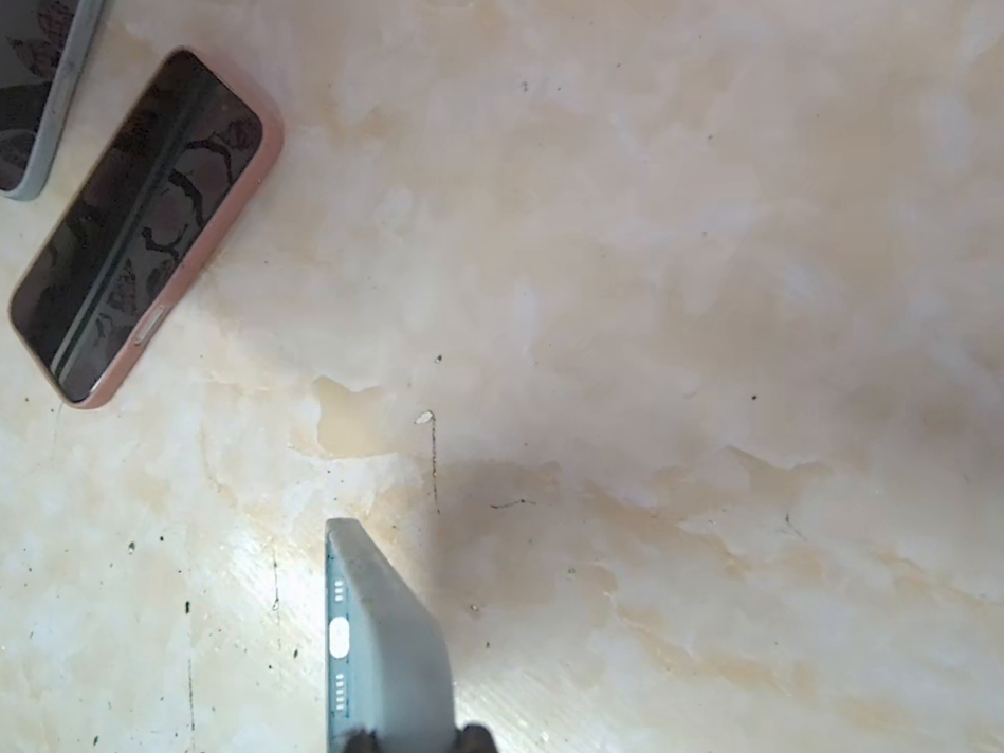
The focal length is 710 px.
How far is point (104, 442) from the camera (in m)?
0.318
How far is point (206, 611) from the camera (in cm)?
28.8
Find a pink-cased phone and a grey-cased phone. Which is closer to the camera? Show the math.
Pink-cased phone: at (151, 224), depth ≈ 30.9 cm
Grey-cased phone: at (40, 34), depth ≈ 34.8 cm
Comparison: 30.9 < 34.8
Answer: pink-cased phone
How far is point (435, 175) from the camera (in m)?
0.273
